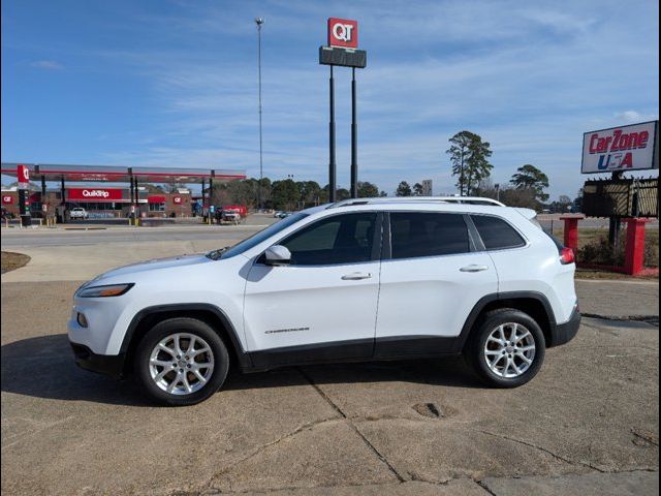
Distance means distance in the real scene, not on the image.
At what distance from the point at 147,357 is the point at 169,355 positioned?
0.61 ft

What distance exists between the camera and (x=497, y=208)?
516cm

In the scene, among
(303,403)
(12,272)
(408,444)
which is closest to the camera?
(408,444)

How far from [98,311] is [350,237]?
7.25 ft

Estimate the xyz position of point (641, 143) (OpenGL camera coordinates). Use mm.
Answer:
(7764, 2614, -13055)

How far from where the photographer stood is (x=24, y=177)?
3559 cm

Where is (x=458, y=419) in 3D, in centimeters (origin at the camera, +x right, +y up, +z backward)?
(101, -135, -414)

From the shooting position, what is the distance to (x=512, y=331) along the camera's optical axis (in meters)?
4.83

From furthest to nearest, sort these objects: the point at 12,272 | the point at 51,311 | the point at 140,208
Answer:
the point at 140,208
the point at 12,272
the point at 51,311

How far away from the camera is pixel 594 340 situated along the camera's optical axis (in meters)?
6.40

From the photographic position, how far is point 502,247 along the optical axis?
4.94 metres

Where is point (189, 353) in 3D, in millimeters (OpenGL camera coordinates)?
(-1166, -876, -4332)

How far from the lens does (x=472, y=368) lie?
4.85 m

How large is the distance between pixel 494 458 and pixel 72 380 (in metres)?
3.80

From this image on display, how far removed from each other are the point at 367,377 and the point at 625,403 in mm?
2243

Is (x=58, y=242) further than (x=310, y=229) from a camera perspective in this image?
Yes

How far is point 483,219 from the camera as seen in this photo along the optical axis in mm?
5031

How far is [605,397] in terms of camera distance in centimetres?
461

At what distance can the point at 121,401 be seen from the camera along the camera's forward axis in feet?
14.5

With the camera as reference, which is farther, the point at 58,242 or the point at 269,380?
the point at 58,242

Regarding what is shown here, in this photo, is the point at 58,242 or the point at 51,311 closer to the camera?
the point at 51,311

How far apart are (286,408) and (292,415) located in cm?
15

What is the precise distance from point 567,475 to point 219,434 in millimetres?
2378
